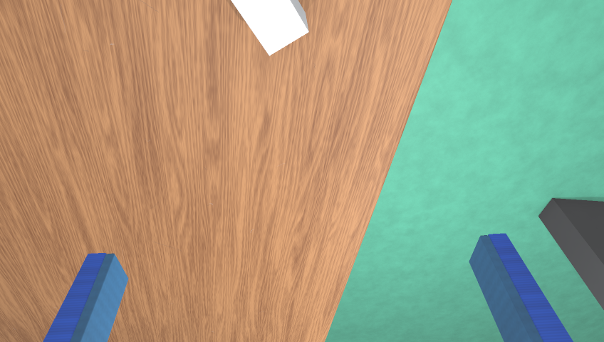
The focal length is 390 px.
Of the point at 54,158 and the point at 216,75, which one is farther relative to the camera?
the point at 54,158

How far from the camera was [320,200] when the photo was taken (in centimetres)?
48.1

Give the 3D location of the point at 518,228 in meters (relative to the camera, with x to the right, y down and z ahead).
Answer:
(0.837, 0.221, 1.497)

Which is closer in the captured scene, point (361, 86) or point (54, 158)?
point (361, 86)

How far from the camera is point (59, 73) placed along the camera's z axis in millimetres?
354

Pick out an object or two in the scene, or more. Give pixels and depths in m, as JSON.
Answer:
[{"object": "block", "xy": [273, 21], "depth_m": 0.292}]

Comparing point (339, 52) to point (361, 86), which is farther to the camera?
point (361, 86)

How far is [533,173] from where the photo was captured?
4.294ft

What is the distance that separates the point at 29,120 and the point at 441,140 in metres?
1.071

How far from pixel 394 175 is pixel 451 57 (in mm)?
418

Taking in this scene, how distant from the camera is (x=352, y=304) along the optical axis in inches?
70.62

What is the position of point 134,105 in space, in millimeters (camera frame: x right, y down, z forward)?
(-164, -64, 380)

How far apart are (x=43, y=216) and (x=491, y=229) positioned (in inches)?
57.92

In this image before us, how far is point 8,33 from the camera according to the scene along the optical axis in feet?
1.078

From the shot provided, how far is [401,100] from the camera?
0.393 metres

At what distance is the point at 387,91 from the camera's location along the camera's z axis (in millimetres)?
386

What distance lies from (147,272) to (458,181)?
1.072 meters

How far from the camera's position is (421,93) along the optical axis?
1.082 m
